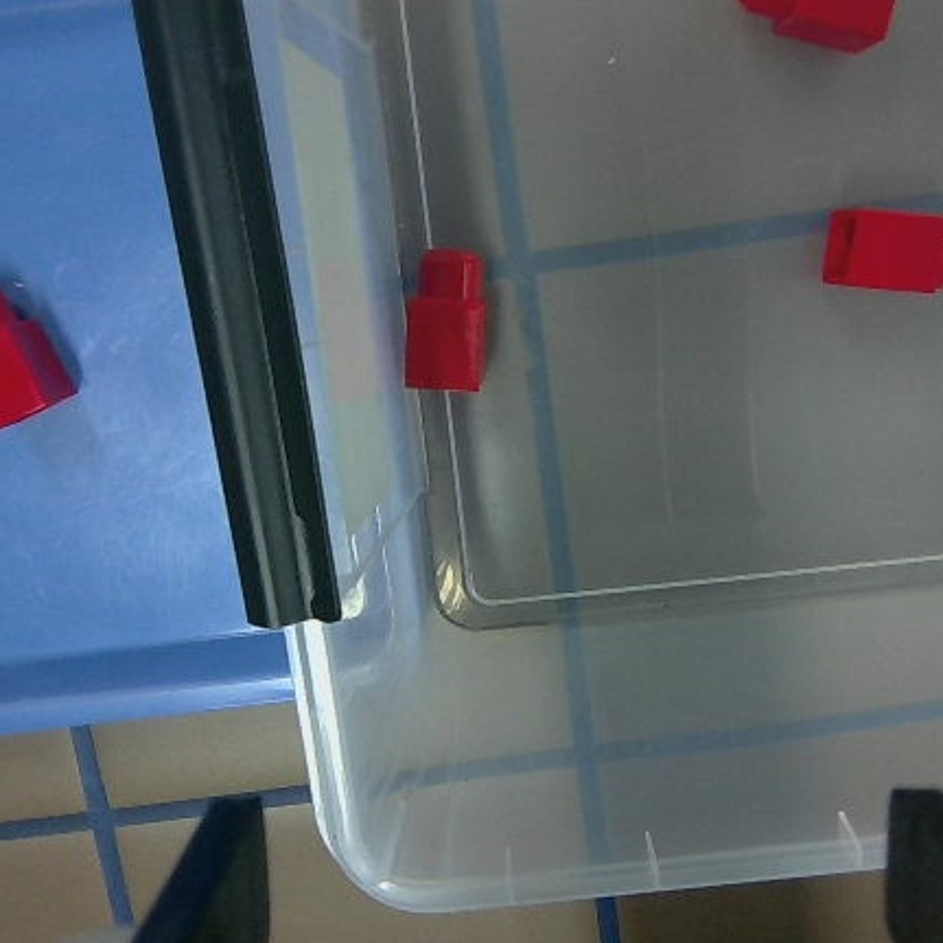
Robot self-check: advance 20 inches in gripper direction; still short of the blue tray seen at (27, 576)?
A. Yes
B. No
B. No
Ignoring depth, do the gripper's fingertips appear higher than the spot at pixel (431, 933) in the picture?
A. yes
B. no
A. yes
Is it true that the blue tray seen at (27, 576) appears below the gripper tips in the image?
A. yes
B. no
B. no
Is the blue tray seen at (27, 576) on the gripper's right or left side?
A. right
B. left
B. left
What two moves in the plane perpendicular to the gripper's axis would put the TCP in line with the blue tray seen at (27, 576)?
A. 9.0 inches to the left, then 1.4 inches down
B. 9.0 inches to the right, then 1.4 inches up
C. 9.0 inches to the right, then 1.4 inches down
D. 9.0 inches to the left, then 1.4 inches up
A. 9.0 inches to the left, then 1.4 inches down
